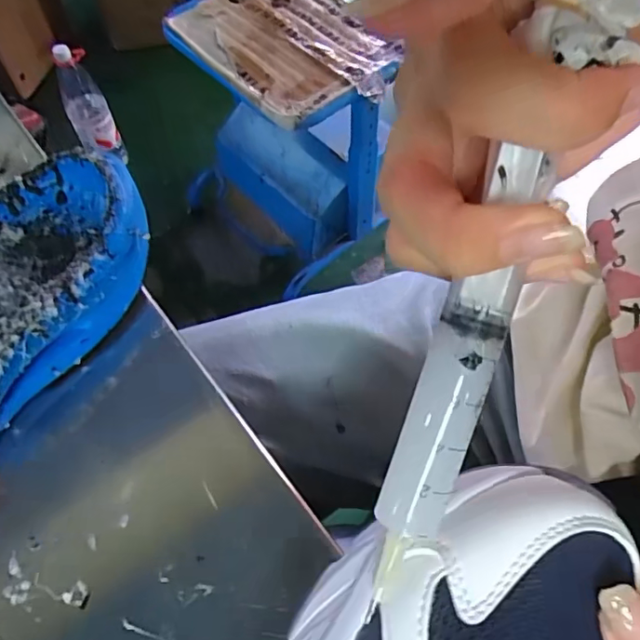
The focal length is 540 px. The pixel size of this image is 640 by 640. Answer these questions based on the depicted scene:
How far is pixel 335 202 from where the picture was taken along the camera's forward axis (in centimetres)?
99.6

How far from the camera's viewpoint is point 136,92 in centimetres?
156.2

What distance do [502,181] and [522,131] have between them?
0.013m

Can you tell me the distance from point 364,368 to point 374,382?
11 millimetres

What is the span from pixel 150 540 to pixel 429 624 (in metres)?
0.139

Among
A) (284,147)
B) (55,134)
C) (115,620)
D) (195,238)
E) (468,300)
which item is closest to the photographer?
(468,300)

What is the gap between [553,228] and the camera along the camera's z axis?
11.0 cm

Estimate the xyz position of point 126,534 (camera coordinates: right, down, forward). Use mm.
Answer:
(-83, 92, 232)

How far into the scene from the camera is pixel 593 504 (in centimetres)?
15.1

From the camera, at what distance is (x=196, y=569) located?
22.5cm

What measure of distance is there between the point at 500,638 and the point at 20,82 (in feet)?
5.626

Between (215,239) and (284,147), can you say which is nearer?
(284,147)

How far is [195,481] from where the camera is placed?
242 mm

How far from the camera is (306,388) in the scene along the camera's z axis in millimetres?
352

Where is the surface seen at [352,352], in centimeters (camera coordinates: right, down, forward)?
(2.1, 2.1, 35.3)

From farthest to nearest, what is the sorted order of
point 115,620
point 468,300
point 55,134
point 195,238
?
point 55,134, point 195,238, point 115,620, point 468,300

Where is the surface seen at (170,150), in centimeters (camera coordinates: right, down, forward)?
(-45.6, -51.8, 164.8)

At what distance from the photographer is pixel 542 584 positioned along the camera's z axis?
14.0 centimetres

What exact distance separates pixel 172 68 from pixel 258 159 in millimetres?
636

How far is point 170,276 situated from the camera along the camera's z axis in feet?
4.015

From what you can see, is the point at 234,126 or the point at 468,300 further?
the point at 234,126

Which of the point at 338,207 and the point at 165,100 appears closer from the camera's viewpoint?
the point at 338,207

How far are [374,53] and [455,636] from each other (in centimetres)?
86.0
